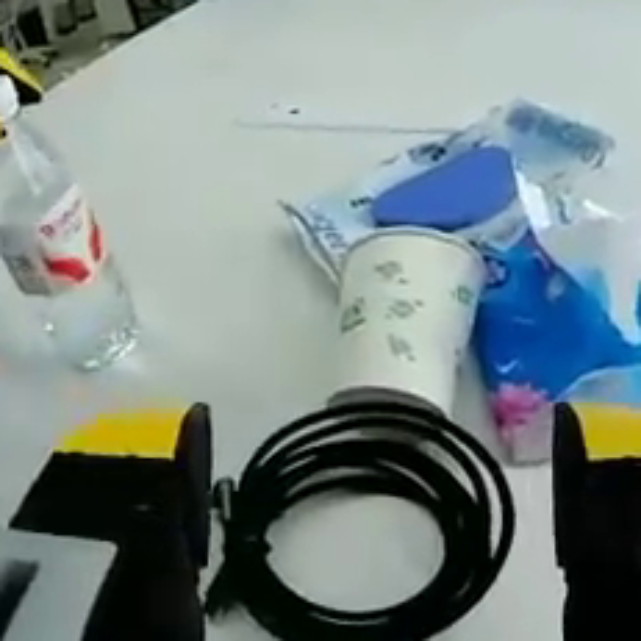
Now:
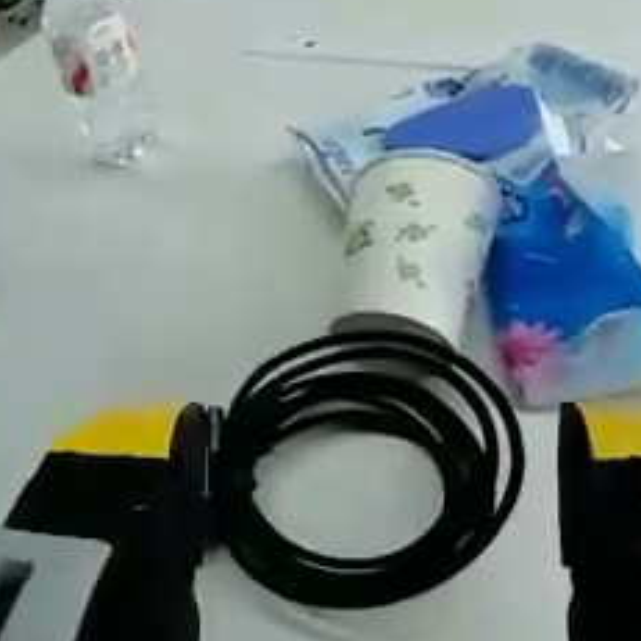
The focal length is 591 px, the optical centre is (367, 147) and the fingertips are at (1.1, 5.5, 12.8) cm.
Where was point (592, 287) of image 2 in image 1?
[572, 348]
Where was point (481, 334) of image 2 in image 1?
[471, 397]
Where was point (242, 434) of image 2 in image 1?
[253, 501]
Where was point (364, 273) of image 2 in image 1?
[359, 348]
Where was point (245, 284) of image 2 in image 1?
[246, 357]
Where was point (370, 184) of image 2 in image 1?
[360, 261]
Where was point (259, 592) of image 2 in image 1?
out of view
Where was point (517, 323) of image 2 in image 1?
[505, 384]
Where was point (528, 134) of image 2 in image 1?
[508, 200]
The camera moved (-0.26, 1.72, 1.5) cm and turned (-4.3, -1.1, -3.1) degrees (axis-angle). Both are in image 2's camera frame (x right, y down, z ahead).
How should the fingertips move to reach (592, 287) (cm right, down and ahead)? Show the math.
Same point in image 1: (572, 348)
Lens distortion: too large to triangulate
Estimated depth ~ 22.9 cm
Right of the camera ~ 9.4 cm
Down from the camera ~ 5.8 cm
From the fingertips = (right, down, depth) - fingertips = (9.4, 5.8, 22.9) - (1.1, 5.5, 12.8) = (8.3, 0.3, 10.1) cm
Between the fingers? no
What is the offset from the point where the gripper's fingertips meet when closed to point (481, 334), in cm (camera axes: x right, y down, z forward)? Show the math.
Same point in image 1: (471, 397)
Lens distortion: too large to triangulate
Estimated depth ~ 26.1 cm
Right of the camera ~ 5.3 cm
Down from the camera ~ 8.7 cm
From the fingertips = (right, down, depth) - fingertips = (5.3, 8.7, 26.1) - (1.1, 5.5, 12.8) = (4.2, 3.2, 13.3) cm
Between the fingers? no
